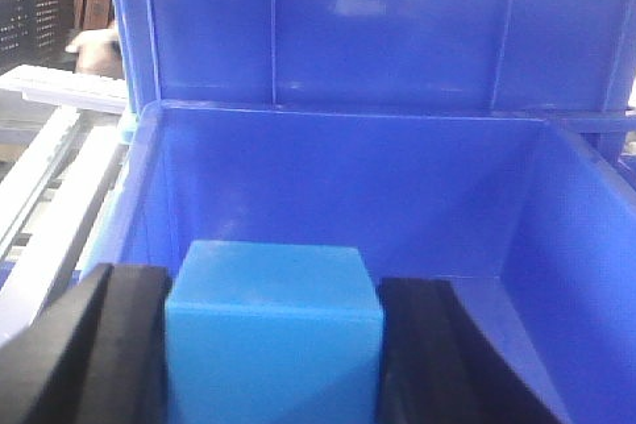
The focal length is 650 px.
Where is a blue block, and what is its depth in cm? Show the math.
Location: (274, 368)
Edge pixels: (167, 369), (377, 378)
Span in pixels = sqrt((377 - 167)^2 + (378 - 369)^2) = 210 px
Physical span: about 3.4 cm
Depth = focal length * physical span / span in pixels = 650 * 3.4 / 210 = 10.5 cm
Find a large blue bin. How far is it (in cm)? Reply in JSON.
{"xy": [589, 283], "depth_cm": 46.8}
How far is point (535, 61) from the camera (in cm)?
55.0
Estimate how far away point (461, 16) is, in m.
0.530
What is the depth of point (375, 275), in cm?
60.8
